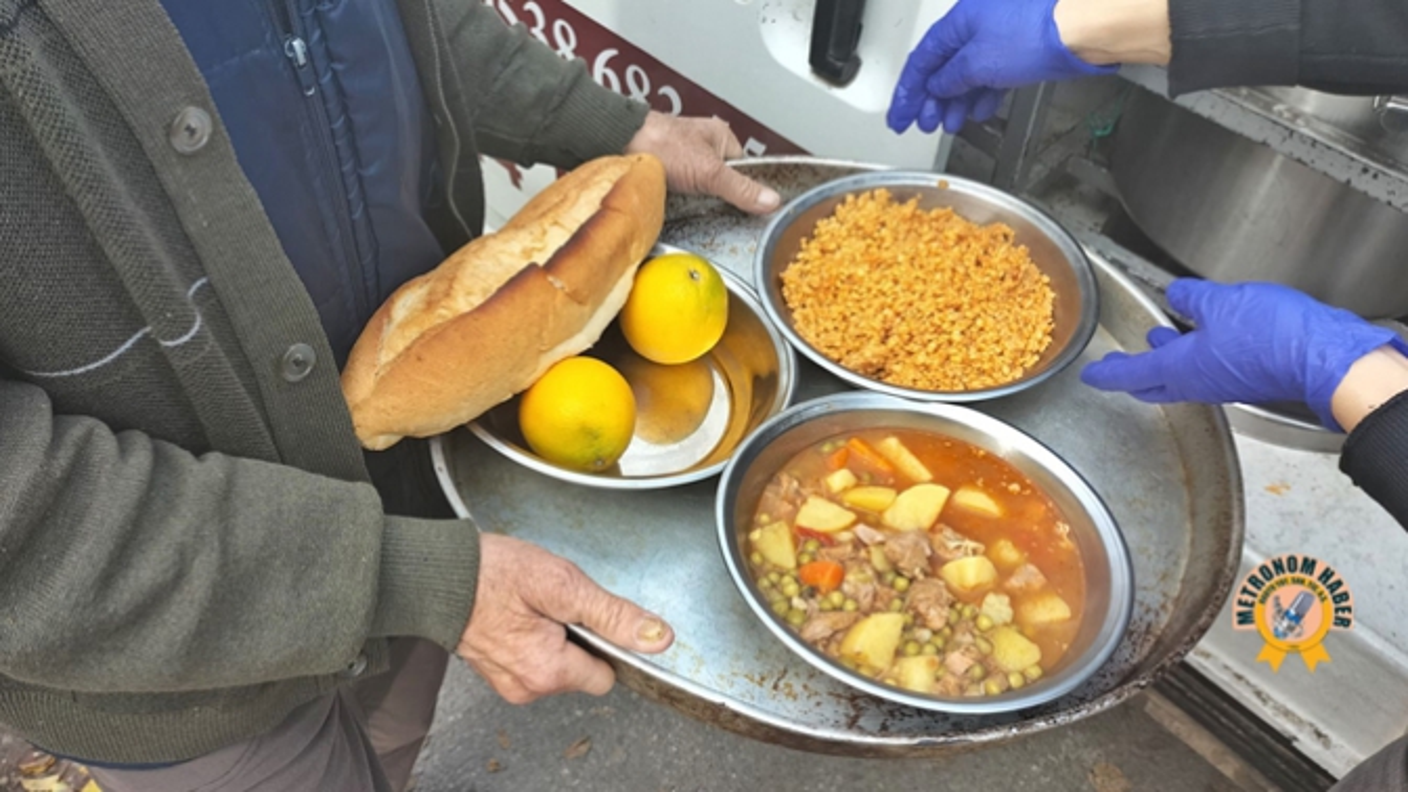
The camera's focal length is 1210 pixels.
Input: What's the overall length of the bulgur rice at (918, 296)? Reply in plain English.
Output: Roughly 173 millimeters at its longest.
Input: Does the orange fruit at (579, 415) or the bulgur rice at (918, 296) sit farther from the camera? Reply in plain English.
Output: That's the bulgur rice.
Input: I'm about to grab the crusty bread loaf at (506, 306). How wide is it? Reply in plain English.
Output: Looks like 81 millimeters.
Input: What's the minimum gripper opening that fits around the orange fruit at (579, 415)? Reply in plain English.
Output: I'd put it at 65 millimeters.
